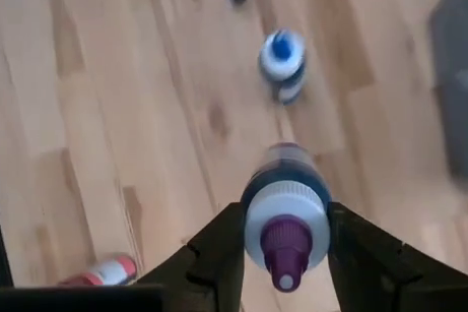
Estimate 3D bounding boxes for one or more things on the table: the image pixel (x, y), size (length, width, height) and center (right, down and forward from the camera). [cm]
1. bottle with blue cap: [282, 59], [3.2, 3.1, 10.3], [4.0, -6.2, 25.9] cm

